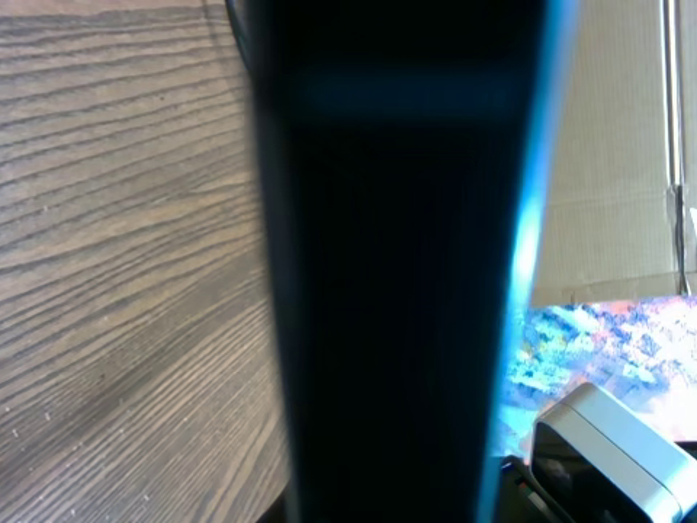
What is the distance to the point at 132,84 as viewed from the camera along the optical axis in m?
0.267

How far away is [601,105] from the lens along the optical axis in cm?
79.5

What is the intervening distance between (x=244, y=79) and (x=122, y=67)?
0.388 ft

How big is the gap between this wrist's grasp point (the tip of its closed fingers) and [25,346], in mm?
171

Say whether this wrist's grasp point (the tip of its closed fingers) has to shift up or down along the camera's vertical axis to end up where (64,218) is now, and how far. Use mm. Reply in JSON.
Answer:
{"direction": "up", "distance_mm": 53}

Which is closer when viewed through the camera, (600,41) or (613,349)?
(600,41)

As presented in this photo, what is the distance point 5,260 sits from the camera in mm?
196

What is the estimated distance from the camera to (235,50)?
361 millimetres

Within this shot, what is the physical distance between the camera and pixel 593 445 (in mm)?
123

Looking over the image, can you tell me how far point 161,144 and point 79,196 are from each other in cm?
6.7

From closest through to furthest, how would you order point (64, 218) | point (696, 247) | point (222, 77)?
point (64, 218) → point (222, 77) → point (696, 247)

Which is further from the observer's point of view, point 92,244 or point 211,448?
point 92,244

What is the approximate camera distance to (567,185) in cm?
85.8

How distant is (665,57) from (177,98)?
2.658 ft

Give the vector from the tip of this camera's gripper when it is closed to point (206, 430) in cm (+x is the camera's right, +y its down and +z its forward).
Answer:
(-8.9, 6.6, 19.0)

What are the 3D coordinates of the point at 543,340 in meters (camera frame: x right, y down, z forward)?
(0.425, 0.172, 0.993)

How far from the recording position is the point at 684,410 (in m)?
0.947

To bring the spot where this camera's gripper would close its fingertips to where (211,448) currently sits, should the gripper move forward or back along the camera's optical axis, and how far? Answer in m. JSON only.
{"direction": "back", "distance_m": 0.020}

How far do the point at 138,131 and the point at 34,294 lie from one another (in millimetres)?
105

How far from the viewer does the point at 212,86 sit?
33.0 centimetres

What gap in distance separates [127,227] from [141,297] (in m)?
0.037

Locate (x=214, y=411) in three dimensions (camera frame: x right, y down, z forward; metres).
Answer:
(-0.081, 0.091, 0.293)

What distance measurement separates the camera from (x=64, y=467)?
0.207m

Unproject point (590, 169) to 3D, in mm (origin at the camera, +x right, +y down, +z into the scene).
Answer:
(447, -170, 836)

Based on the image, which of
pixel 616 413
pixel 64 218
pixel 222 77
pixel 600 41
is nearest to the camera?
pixel 616 413

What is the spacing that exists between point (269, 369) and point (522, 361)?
0.822 m
